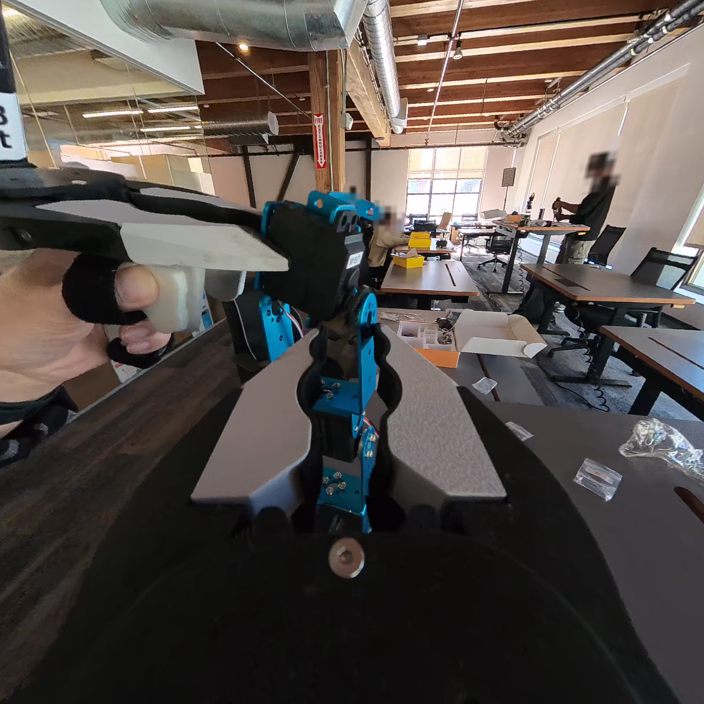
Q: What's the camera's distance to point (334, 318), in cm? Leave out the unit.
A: 13.8
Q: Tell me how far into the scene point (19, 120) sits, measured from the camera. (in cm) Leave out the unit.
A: 15.0
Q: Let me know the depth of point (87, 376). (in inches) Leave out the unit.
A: 87.0
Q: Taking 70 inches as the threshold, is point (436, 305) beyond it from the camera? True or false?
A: true
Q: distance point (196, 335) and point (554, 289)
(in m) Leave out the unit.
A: 3.659
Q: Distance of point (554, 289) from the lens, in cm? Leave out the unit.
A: 253.4
